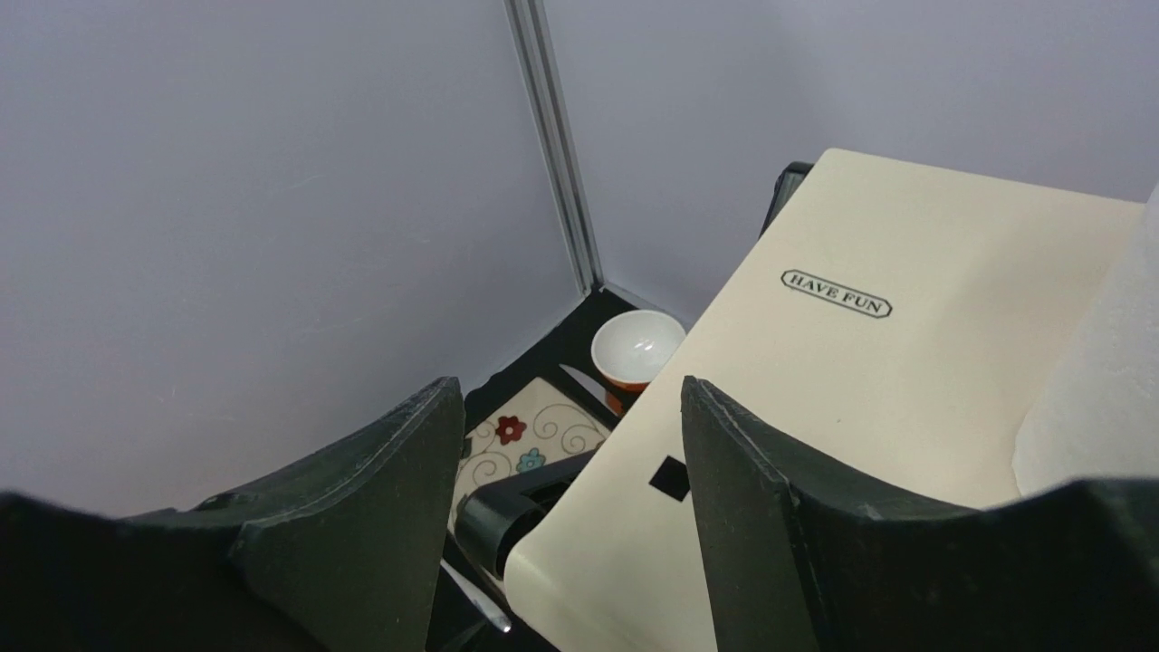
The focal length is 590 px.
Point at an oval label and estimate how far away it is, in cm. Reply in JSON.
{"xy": [836, 294], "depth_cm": 22.3}
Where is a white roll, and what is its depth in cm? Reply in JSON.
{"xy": [1096, 394], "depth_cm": 13.0}
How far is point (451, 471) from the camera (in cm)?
13.6
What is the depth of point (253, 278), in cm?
57.9
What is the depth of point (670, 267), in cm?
75.0
